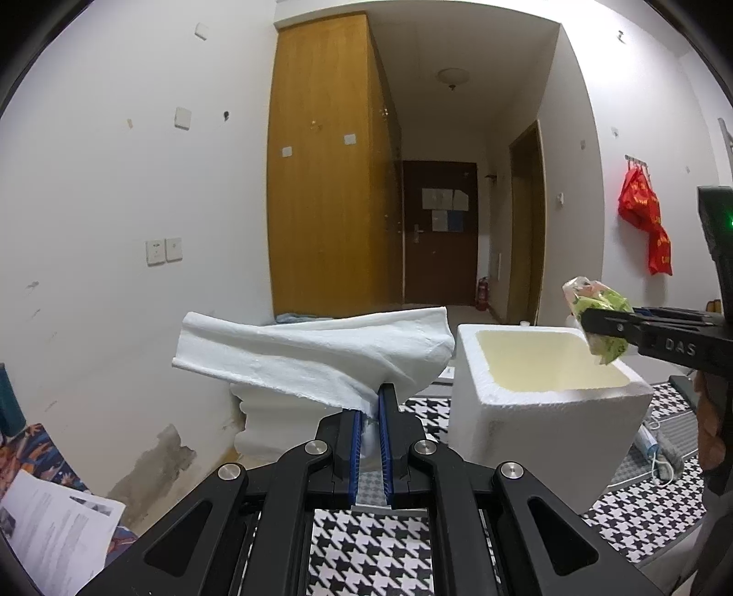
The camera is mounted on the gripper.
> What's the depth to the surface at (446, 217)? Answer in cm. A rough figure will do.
approx. 363 centimetres
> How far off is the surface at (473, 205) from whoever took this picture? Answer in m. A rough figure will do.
approx. 3.50 metres
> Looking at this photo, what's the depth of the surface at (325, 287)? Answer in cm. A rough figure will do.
approx. 152 centimetres
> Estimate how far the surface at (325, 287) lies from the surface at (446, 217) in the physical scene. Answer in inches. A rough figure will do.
approx. 109 inches
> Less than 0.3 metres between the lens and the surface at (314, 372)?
yep
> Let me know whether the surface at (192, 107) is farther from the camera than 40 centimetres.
yep
